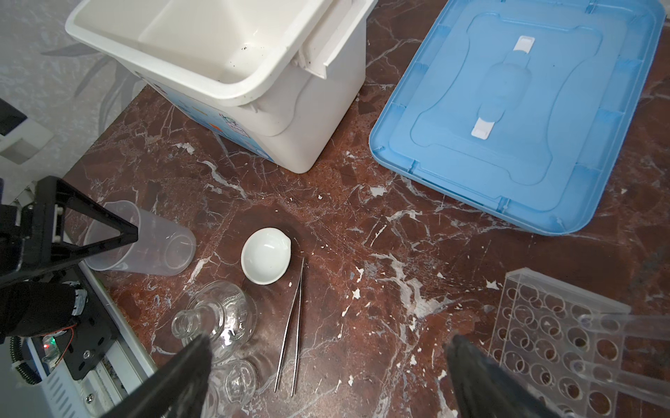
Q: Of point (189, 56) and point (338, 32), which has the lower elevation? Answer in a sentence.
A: It's point (189, 56).
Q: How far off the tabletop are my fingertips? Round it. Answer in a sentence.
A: The tips are 19 centimeters up.
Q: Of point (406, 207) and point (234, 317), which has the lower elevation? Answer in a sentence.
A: It's point (406, 207).
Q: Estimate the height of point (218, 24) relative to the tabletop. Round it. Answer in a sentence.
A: It's 6 centimeters up.
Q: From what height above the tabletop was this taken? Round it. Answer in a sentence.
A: It's 29 centimeters up.
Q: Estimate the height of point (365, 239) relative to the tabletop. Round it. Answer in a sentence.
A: It's 0 centimeters up.
